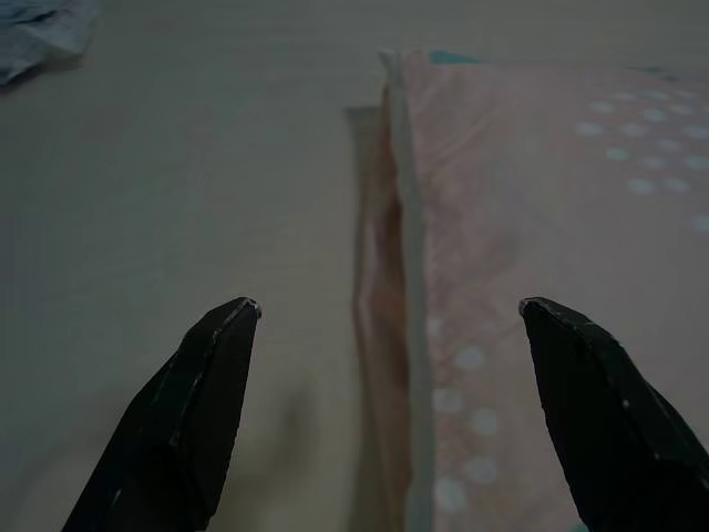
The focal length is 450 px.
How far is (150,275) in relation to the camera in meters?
0.377

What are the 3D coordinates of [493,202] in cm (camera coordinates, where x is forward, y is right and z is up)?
(26.8, 8.0, 3.7)

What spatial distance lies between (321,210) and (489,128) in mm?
167

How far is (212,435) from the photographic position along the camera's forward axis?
0.080 metres

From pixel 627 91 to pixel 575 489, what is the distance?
1.022ft

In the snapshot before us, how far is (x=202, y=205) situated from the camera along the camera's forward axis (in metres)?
0.420

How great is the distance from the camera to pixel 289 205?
0.416 metres

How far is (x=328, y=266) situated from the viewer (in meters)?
0.375

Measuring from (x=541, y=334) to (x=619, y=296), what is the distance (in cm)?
13.8

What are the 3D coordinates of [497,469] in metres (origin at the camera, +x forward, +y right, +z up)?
(0.188, 0.058, -0.086)

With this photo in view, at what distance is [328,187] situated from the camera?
427mm

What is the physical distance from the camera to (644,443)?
0.218ft

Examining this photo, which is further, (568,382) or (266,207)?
(266,207)

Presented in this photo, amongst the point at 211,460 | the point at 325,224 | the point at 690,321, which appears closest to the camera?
the point at 211,460

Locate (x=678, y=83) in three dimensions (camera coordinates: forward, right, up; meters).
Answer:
(0.318, 0.226, 0.127)

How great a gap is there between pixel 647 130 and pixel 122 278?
1.311 feet

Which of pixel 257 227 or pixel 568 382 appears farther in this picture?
pixel 257 227

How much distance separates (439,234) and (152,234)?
0.882ft

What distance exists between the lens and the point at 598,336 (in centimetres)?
8.6

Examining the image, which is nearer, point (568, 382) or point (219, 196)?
point (568, 382)

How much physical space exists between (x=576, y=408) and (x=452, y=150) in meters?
0.241

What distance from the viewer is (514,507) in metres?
0.178

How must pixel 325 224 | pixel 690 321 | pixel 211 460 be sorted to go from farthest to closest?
pixel 325 224 > pixel 690 321 > pixel 211 460
